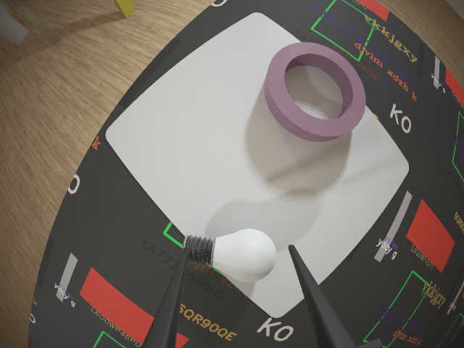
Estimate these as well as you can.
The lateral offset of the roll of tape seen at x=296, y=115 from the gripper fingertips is 5.5 cm to the right.
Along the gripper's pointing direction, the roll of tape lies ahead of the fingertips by 6.8 cm.
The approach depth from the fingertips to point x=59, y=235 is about 4.4 cm.
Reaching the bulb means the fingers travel 0.3 cm to the left, 0.7 cm down and 0.3 cm forward.
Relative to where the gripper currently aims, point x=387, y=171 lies 17.9 cm to the right and 3.4 cm up.
